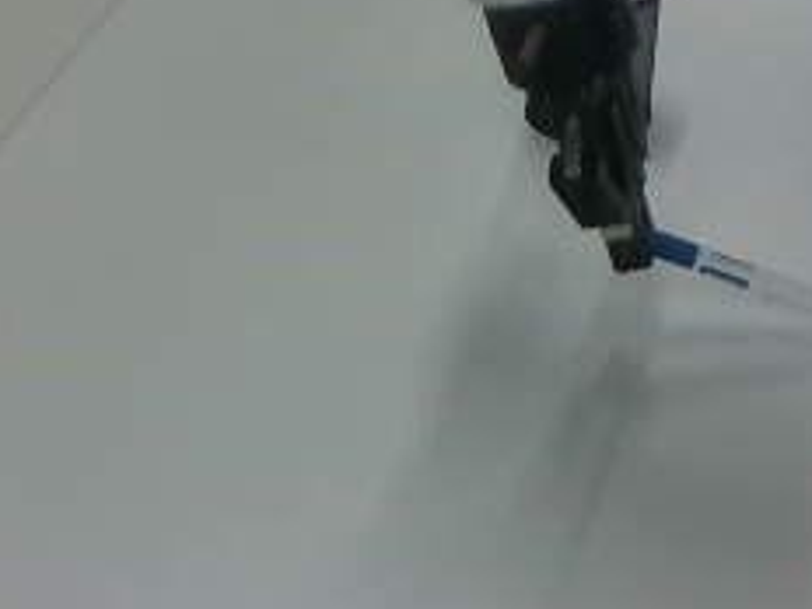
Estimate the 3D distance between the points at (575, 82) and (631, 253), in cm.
11.6
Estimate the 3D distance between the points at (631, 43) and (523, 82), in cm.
5.9
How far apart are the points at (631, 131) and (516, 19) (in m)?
0.109
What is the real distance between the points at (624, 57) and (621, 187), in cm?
7.7
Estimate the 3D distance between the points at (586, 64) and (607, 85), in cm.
5.0
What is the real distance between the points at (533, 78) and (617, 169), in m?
0.074
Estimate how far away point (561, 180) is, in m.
1.107
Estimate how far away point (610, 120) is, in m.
1.127
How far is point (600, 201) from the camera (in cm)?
111.9
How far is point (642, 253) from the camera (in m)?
1.173
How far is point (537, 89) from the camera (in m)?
1.113
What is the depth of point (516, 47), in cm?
110.5
